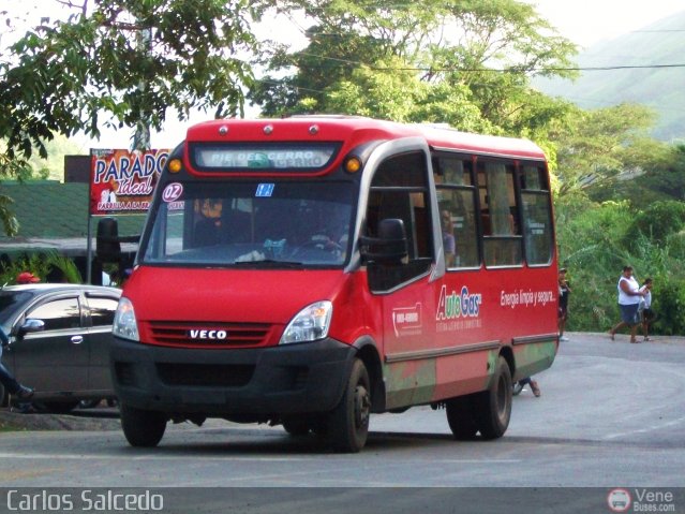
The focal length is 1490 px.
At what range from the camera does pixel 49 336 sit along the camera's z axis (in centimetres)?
1697

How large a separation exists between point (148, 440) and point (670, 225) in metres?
41.9

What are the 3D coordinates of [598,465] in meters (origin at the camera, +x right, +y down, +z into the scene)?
(2.00, 1.62, 11.58)

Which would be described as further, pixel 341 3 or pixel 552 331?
pixel 341 3

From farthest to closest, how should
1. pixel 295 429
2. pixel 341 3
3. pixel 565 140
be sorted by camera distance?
pixel 565 140 > pixel 341 3 > pixel 295 429

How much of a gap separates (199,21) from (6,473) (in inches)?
272

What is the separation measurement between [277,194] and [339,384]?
1757 mm

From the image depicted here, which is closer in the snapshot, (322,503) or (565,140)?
(322,503)

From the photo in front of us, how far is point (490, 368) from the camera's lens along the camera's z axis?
14.8 meters

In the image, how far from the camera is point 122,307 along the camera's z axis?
11.9 m

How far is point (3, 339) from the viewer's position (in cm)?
1539

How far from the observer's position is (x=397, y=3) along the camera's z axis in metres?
60.3

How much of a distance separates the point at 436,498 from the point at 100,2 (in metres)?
8.07

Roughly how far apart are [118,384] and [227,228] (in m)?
1.57

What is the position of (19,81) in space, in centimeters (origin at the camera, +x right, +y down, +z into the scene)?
(-308, -168, 1419)

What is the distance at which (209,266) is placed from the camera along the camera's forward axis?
476 inches

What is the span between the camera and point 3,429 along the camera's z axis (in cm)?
1496

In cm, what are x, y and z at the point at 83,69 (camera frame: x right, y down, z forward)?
(-250, -181, 1431)

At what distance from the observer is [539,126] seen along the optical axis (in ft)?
205

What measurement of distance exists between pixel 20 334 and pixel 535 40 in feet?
162

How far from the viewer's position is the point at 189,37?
15765mm

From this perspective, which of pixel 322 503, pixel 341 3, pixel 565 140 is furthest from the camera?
pixel 565 140

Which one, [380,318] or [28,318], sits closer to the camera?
[380,318]
